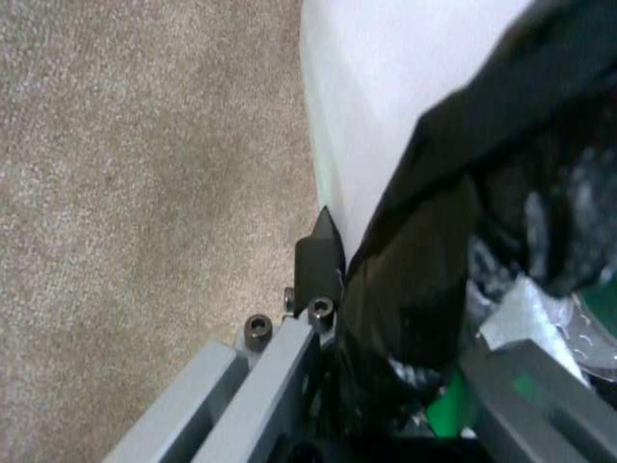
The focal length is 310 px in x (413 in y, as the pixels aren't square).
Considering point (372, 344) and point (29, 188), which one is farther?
point (29, 188)

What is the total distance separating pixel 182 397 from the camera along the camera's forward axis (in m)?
0.069

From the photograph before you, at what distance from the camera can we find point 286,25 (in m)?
0.339

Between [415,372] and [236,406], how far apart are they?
0.038 meters

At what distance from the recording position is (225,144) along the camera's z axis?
316 millimetres

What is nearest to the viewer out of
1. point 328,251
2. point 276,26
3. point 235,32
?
point 328,251

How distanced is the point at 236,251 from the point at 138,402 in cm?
14.2

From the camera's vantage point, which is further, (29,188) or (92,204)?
(92,204)

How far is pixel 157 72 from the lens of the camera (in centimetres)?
26.5

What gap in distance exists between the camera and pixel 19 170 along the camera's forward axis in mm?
217

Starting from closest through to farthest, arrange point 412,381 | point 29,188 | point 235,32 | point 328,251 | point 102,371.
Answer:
point 412,381
point 328,251
point 29,188
point 102,371
point 235,32

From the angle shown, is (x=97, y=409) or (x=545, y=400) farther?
(x=97, y=409)

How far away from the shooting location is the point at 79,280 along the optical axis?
9.82 inches

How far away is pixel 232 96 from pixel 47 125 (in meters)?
0.149

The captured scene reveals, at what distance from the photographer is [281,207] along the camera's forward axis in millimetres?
376

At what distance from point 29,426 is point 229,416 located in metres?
0.278

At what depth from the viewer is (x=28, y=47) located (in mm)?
211

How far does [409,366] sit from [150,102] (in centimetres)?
27.3

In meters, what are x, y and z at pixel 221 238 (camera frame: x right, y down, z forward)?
(-0.090, 0.008, 0.329)

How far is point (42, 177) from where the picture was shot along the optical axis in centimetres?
22.5

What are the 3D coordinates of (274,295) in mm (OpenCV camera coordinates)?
(-40, 62, 391)

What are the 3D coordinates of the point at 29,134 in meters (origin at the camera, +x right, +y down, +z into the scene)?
(-0.193, -0.049, 0.218)
